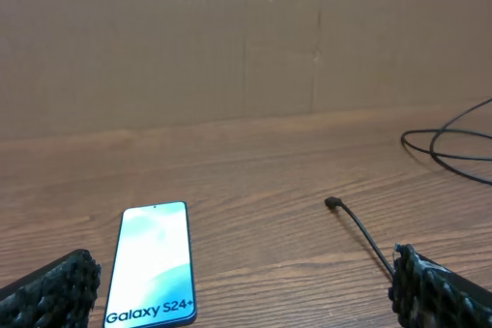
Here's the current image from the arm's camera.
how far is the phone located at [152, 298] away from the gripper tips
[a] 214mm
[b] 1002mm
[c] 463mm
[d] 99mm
a
